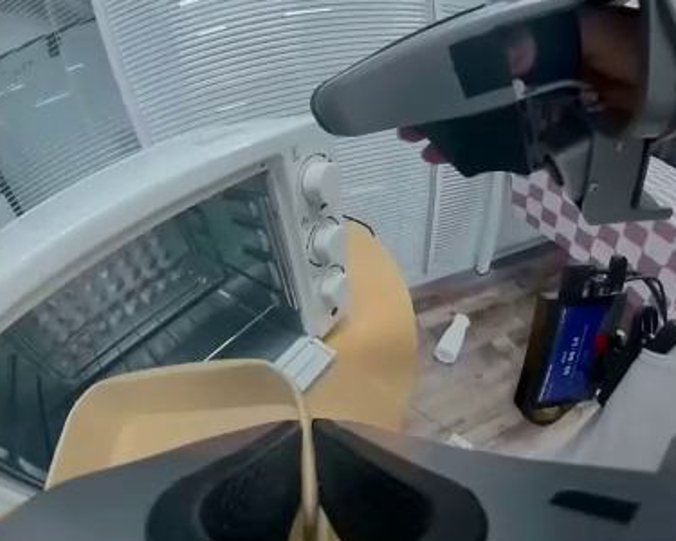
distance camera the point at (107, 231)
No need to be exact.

It's 114 millimeters away.

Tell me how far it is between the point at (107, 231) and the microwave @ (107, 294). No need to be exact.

Approximately 297 millimeters.

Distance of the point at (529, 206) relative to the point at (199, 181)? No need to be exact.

I'd say 1499 millimeters.

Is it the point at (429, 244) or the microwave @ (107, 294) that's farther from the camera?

The point at (429, 244) is the farther one.

